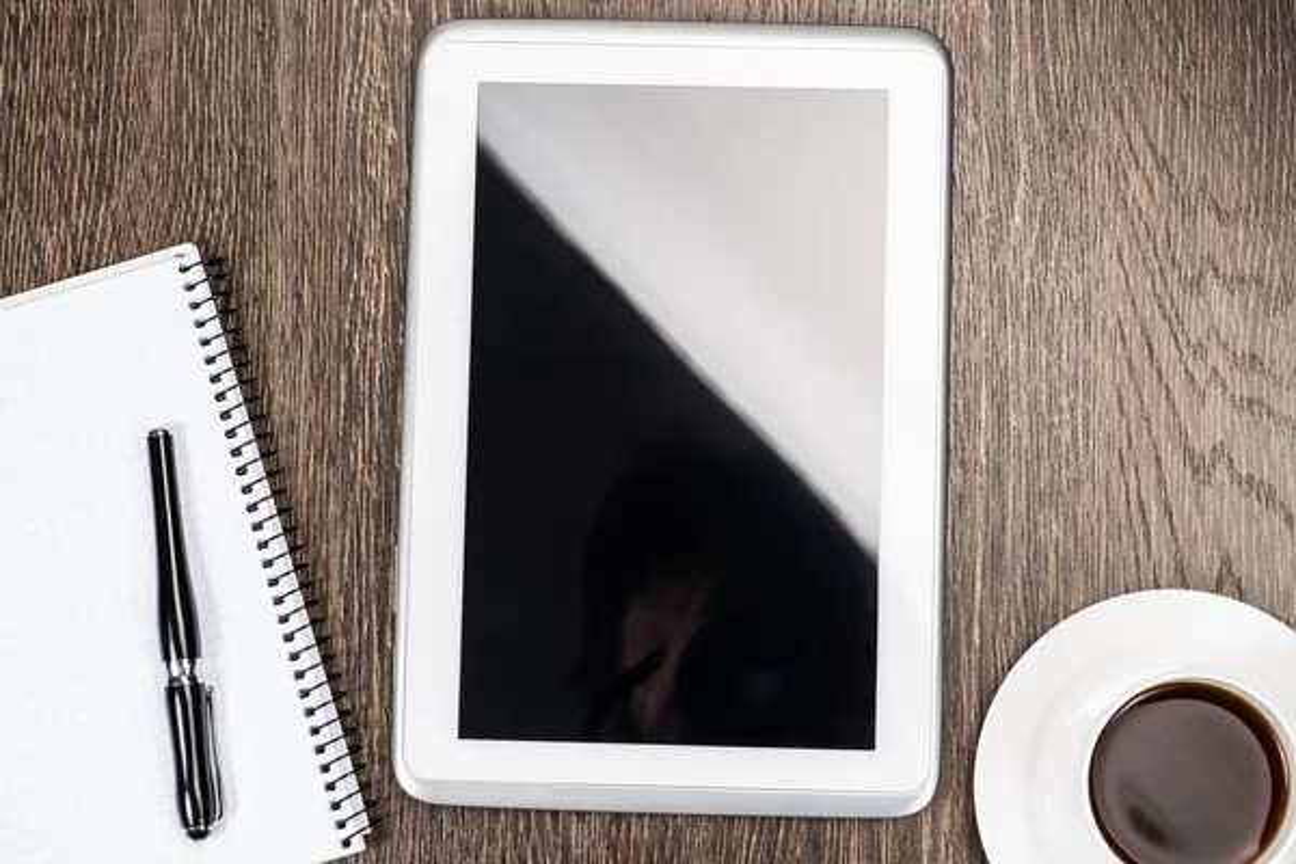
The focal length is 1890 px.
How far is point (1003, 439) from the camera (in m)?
0.63
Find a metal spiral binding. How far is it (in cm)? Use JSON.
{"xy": [279, 547], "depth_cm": 63.2}
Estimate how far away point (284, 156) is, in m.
0.64
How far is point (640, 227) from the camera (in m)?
0.63
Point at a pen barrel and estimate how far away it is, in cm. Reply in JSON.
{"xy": [171, 558], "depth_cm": 62.2}
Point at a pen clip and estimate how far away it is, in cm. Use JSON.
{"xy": [214, 759], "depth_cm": 62.0}
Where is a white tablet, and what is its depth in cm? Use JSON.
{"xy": [672, 417], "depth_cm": 62.5}
